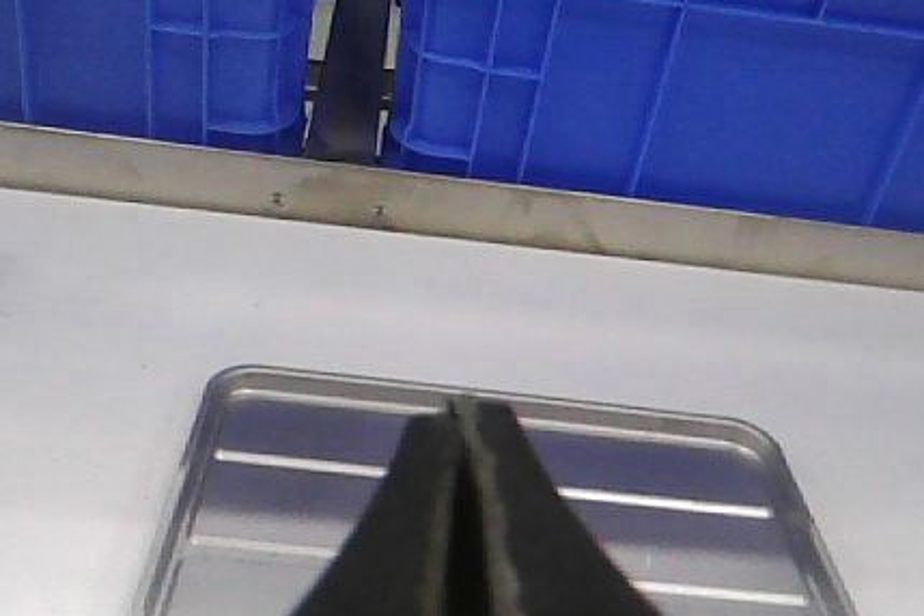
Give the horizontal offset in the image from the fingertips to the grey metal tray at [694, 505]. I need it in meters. From here, 0.09 m to the right.
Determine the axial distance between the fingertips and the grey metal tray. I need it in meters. 0.25 m.
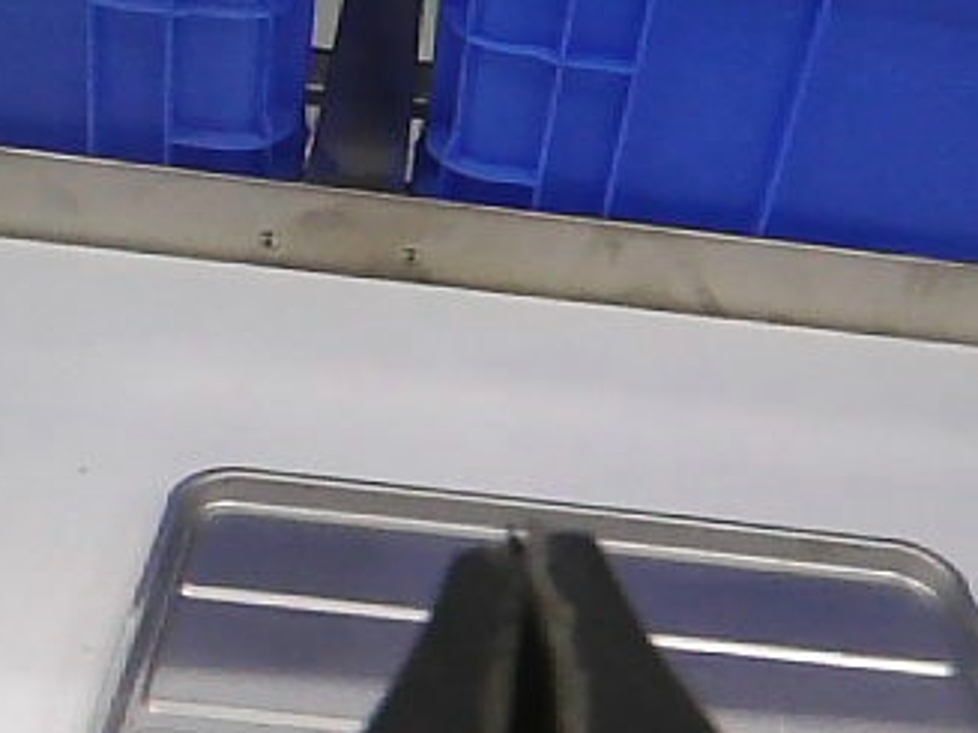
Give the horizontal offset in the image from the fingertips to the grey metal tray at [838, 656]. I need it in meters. From here, 0.09 m to the right.
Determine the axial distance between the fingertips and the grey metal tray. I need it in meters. 0.25 m.
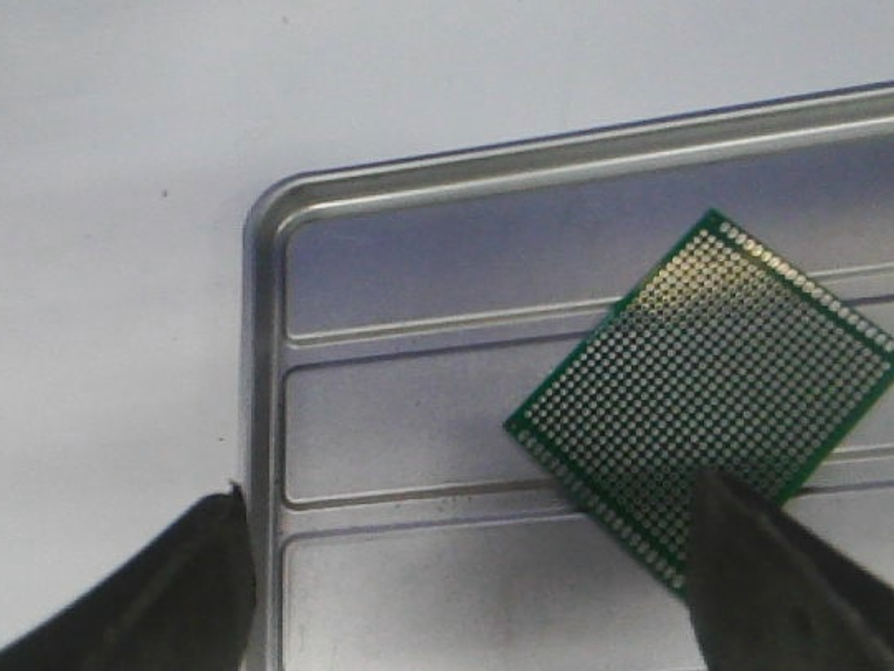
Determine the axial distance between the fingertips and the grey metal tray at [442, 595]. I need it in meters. 0.06 m.
